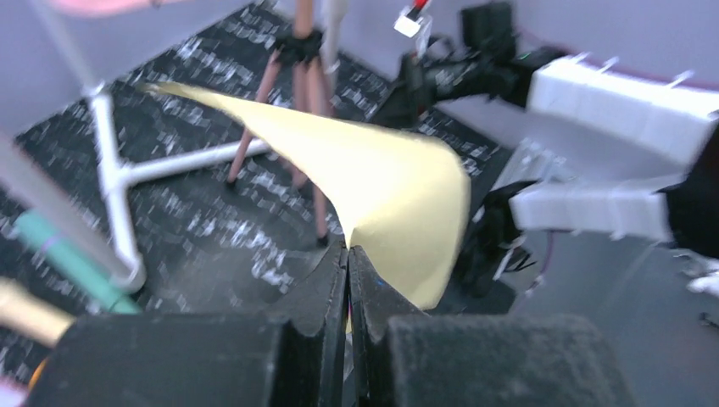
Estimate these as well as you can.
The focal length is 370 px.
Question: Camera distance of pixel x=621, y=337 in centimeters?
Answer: 61.0 cm

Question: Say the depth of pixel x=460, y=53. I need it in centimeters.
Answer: 51.5 cm

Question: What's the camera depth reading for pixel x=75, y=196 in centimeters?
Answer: 59.8 cm

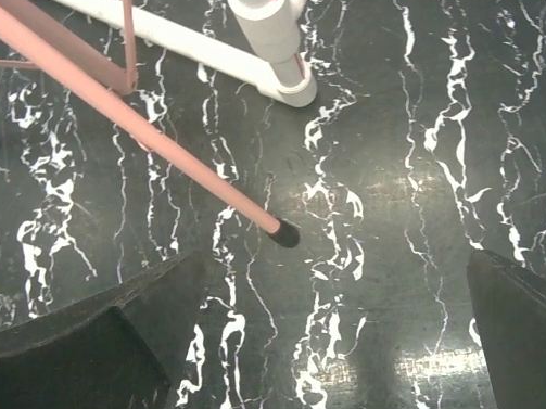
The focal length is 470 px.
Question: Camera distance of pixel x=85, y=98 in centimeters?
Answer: 28.6 cm

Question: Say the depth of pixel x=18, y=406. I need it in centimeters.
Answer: 7.0 cm

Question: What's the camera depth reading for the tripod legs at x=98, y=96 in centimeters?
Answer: 28.6 cm

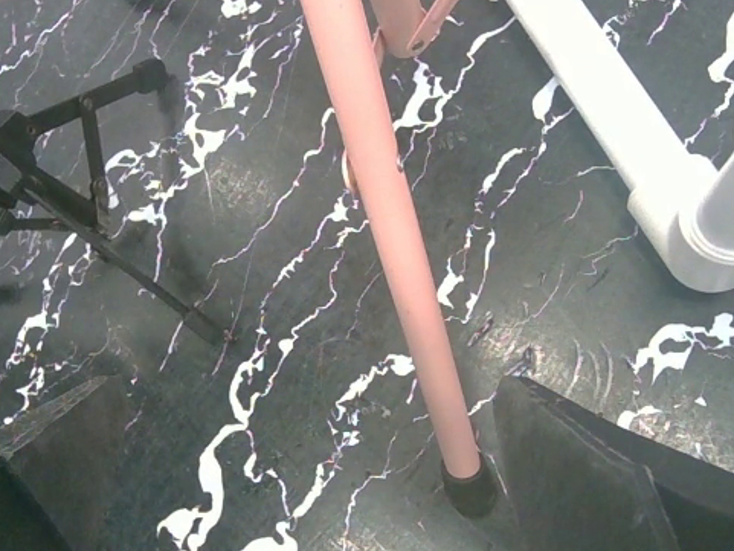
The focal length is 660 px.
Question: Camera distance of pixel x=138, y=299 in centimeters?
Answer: 33.8 cm

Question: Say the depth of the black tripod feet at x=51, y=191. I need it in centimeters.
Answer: 29.1 cm

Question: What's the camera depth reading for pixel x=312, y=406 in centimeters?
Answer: 30.0 cm

